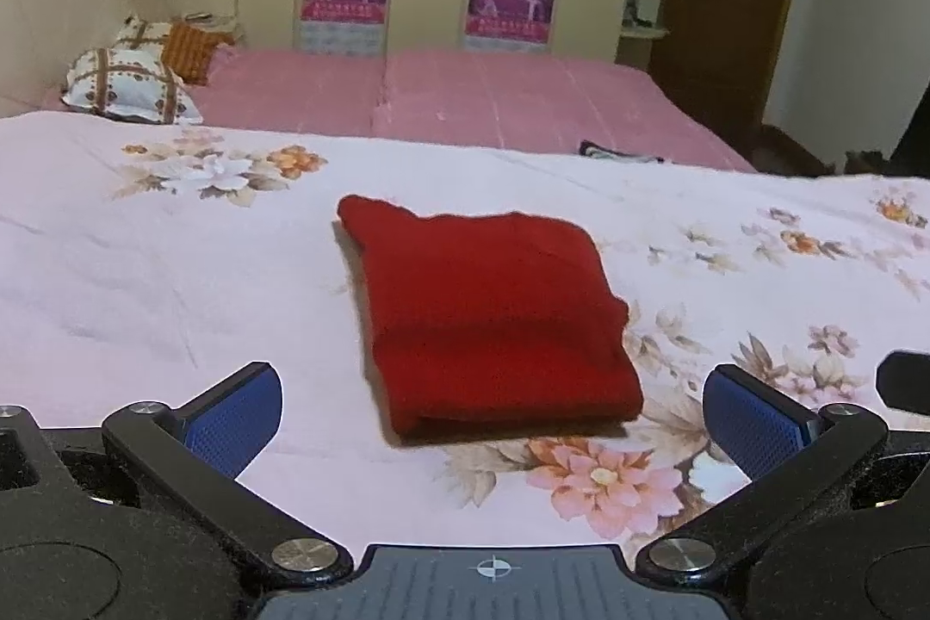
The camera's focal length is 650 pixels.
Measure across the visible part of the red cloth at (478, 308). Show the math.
Real span ≈ 19.2 cm
Opposite edges: (370, 316), (618, 299)
Apparent span = √((618 - 370)² + (316 - 299)²) = 249 px
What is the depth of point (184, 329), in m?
0.455
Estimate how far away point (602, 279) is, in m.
0.537
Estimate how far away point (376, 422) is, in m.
0.408
